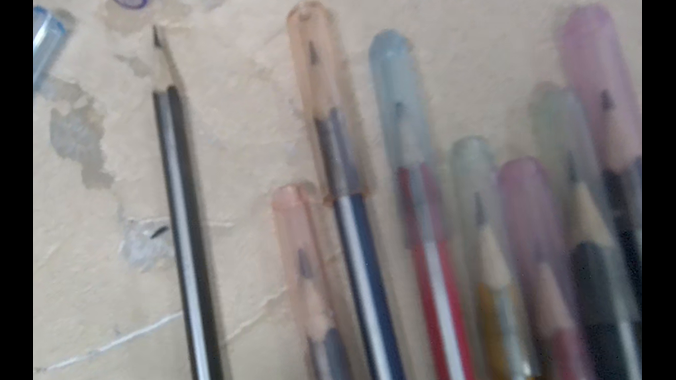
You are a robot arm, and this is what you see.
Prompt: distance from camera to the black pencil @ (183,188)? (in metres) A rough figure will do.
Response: The black pencil @ (183,188) sits about 0.11 metres away.

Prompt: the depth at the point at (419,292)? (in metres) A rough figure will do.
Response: It's roughly 0.11 metres from the lens.

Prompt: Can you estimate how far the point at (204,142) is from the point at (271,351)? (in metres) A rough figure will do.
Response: About 0.05 metres, straight-line.

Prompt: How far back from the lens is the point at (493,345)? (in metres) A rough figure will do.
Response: It's 0.10 metres away.

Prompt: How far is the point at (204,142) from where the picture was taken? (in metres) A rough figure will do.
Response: Close to 0.11 metres.

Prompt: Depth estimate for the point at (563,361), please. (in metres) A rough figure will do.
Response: It's about 0.10 metres away.

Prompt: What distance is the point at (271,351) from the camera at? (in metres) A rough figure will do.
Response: Estimated at 0.10 metres.

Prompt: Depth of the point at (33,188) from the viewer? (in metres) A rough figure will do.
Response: Looks like 0.11 metres.

